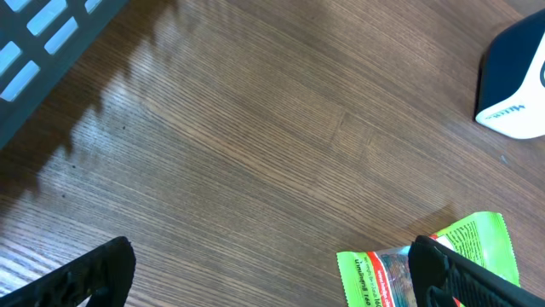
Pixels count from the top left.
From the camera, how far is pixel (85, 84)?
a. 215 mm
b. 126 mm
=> a. 215 mm
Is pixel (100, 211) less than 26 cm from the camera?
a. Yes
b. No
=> a. Yes
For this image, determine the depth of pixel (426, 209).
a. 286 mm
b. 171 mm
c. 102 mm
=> a. 286 mm
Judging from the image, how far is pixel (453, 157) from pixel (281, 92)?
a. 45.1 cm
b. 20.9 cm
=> b. 20.9 cm
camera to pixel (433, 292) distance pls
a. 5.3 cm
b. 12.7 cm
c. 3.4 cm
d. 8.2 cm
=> d. 8.2 cm
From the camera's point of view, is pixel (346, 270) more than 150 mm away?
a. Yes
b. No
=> a. Yes
